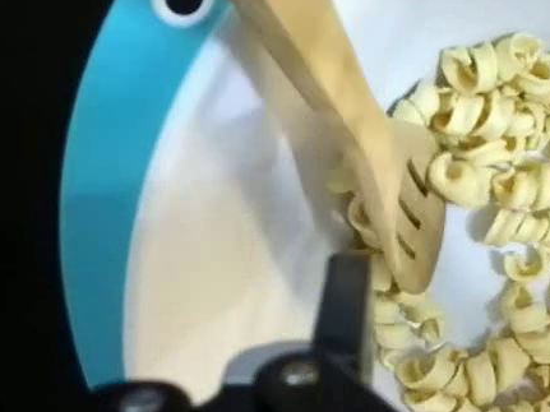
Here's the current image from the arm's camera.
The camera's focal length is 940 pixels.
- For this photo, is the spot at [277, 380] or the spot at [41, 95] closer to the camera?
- the spot at [277, 380]
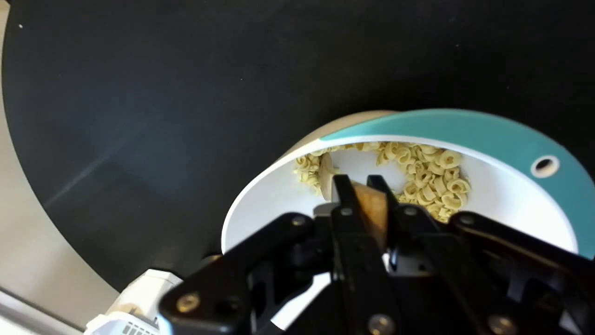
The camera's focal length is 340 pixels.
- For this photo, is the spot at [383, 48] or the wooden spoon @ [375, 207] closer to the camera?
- the wooden spoon @ [375, 207]
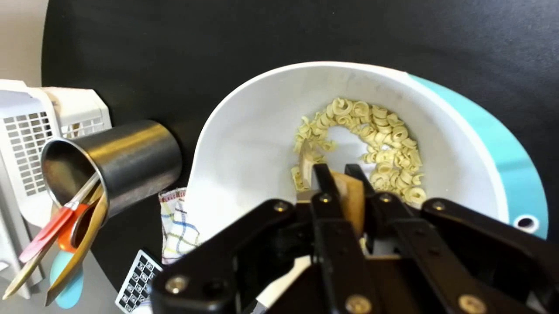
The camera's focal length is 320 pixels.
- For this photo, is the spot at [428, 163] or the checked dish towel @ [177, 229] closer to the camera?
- the spot at [428, 163]
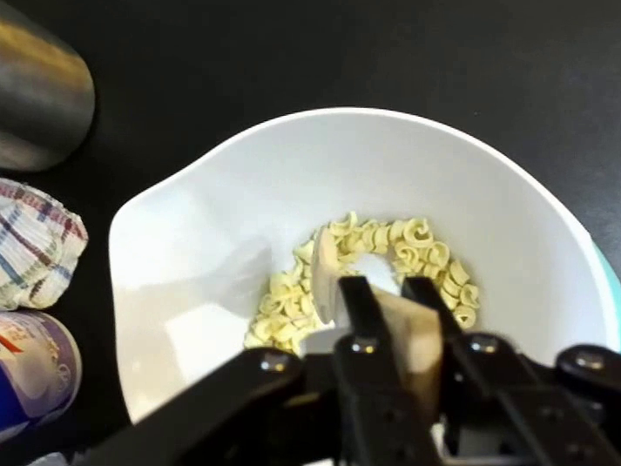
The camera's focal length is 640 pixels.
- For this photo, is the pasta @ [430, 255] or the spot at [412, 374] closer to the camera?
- the spot at [412, 374]
